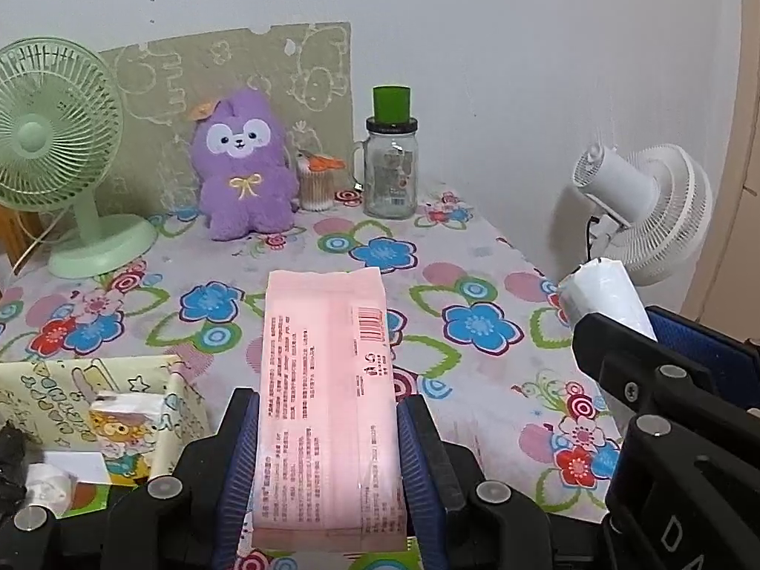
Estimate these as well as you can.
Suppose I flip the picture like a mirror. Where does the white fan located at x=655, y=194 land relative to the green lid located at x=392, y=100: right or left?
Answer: left
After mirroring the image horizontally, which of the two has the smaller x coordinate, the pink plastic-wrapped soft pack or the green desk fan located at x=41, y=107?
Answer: the pink plastic-wrapped soft pack
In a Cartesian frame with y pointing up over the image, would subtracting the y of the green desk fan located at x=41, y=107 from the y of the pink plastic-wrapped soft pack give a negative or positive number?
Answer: negative
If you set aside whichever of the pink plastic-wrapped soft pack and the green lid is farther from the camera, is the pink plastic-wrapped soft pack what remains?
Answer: yes
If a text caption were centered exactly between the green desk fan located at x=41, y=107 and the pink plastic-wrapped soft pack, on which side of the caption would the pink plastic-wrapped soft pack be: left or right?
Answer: right
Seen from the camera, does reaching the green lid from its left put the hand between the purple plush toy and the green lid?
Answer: yes
